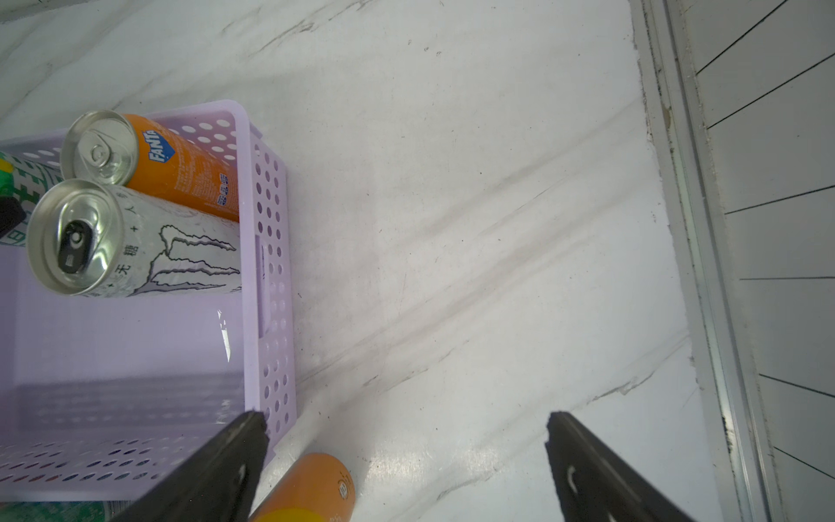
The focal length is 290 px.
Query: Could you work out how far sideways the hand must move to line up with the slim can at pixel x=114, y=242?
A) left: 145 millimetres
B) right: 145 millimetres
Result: A
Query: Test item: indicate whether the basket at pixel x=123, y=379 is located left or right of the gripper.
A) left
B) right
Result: A
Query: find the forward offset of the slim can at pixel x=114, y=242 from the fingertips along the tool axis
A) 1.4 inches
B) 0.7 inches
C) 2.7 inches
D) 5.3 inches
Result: C
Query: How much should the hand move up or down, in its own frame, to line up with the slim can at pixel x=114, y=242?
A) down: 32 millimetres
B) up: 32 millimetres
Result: B
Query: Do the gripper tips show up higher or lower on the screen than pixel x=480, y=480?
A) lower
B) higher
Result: B
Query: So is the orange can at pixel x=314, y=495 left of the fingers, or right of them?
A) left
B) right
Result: A
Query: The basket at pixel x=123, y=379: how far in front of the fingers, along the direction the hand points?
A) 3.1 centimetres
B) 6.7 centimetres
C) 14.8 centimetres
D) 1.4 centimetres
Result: C
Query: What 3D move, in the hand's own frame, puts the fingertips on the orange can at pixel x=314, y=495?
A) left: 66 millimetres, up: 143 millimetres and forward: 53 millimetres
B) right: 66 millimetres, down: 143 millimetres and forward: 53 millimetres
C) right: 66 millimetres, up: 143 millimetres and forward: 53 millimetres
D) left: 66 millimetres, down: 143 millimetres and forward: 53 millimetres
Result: D
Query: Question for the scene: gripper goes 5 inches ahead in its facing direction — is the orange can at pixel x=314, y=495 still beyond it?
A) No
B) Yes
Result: A
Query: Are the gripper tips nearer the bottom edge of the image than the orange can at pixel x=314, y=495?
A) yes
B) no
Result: B
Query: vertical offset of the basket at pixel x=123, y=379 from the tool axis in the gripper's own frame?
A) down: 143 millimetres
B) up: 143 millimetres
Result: A
